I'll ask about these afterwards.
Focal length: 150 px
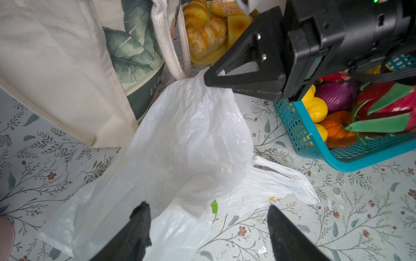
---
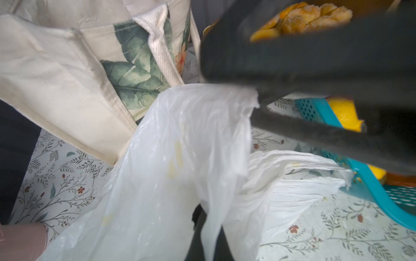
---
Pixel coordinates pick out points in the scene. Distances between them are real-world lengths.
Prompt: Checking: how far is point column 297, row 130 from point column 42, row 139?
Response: 573 millimeters

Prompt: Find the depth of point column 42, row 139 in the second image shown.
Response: 383 millimeters

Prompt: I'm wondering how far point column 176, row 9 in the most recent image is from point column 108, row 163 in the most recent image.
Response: 276 millimeters

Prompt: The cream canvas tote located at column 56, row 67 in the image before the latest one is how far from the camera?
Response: 161 millimeters

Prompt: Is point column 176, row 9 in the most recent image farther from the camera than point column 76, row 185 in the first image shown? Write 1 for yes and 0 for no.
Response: 0

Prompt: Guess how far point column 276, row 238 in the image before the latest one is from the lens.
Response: 82 millimeters

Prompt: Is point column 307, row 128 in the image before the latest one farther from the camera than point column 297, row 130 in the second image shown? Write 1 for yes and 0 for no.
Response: 1

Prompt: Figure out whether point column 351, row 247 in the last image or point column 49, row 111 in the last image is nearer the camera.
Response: Point column 49, row 111 in the last image

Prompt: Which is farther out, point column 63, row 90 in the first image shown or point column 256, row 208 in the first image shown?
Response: Point column 256, row 208 in the first image shown

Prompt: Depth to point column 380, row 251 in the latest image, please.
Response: 209 millimeters

